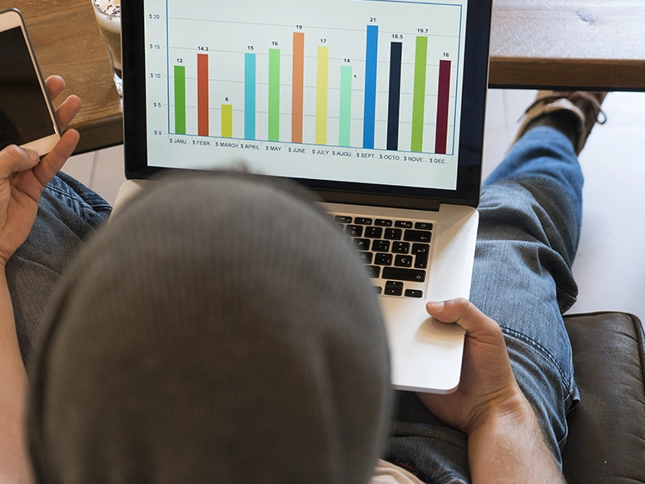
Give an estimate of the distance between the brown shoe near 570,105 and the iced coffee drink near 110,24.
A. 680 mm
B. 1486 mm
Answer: A.
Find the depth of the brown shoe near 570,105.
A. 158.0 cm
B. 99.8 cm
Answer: A.
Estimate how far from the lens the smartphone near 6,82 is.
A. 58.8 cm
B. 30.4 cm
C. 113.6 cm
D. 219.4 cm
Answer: C.
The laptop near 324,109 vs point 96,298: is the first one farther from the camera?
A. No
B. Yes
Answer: B.
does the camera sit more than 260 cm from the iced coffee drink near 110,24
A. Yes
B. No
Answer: B.
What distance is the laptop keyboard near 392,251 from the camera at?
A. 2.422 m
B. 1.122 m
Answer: B.
